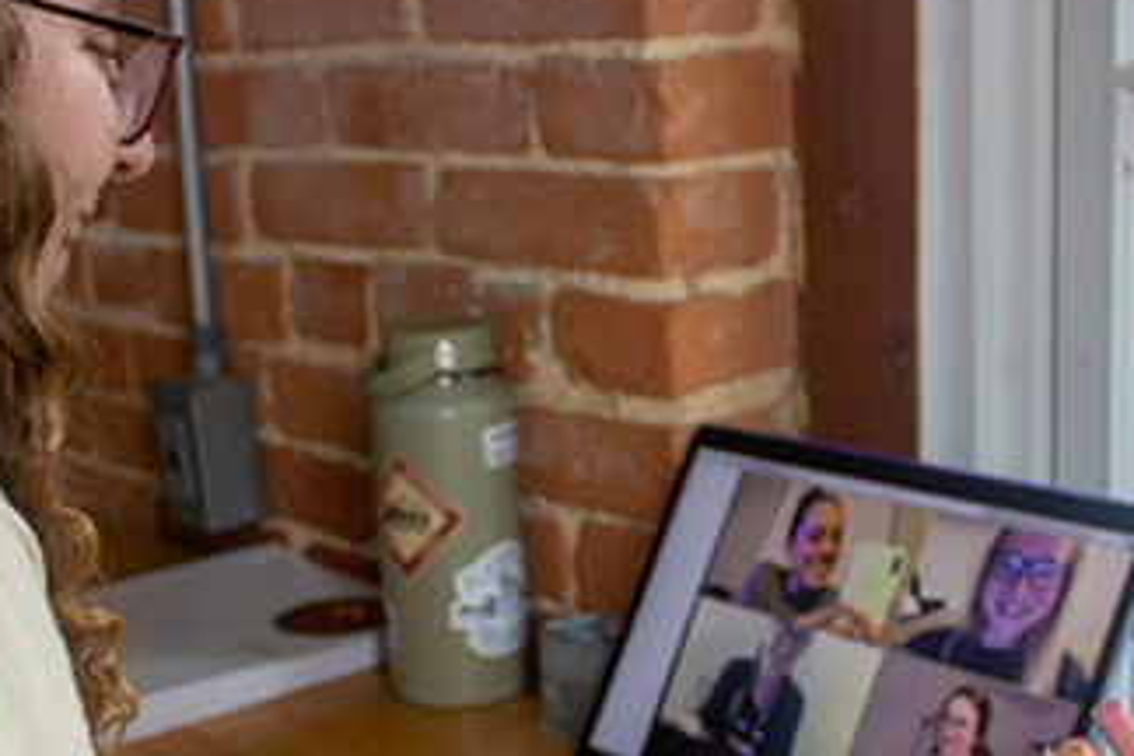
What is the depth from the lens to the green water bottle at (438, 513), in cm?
144.0
